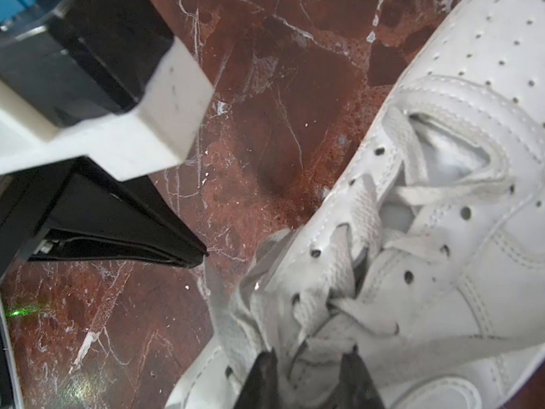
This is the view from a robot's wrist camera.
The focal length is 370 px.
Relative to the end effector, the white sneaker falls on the right.
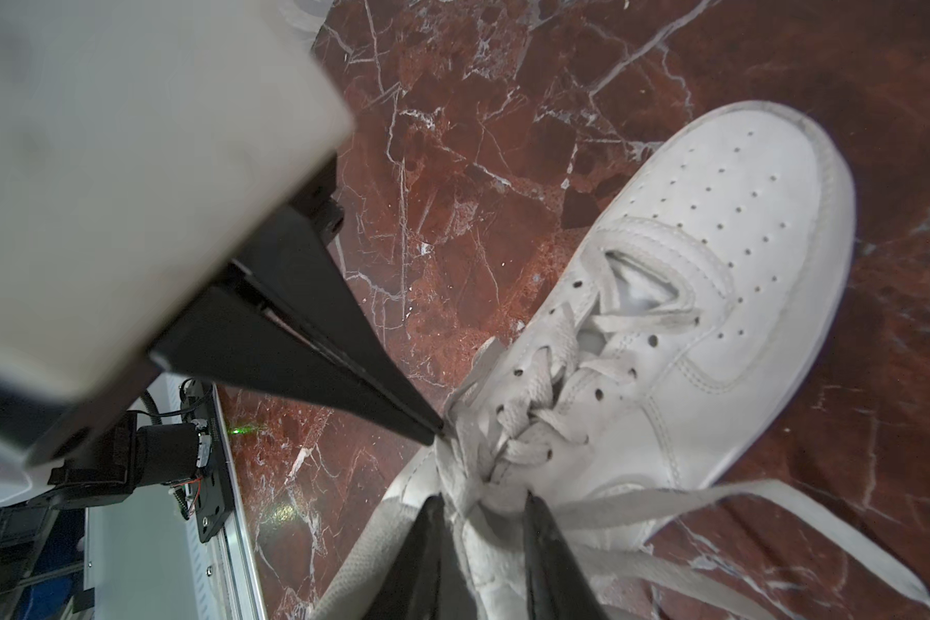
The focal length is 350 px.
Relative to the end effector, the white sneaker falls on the right.
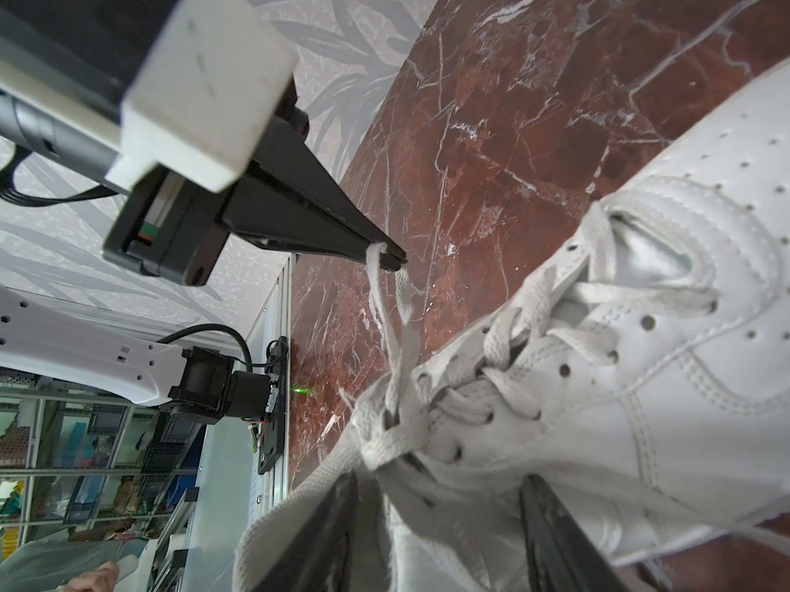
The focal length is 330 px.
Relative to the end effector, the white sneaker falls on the right.
